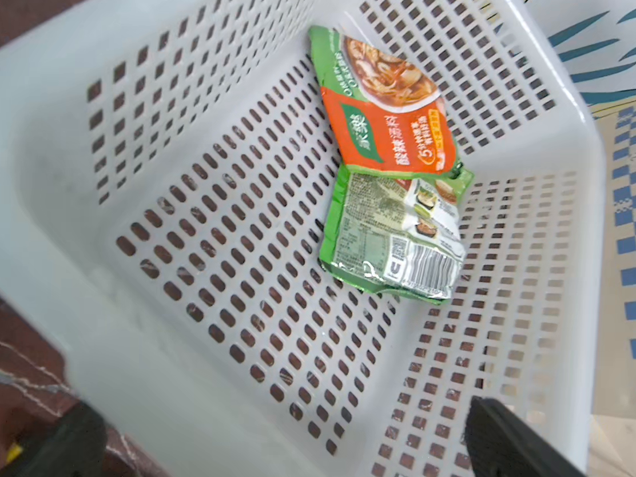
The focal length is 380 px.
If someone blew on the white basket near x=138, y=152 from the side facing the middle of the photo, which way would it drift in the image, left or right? left
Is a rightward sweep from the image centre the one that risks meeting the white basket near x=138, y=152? no
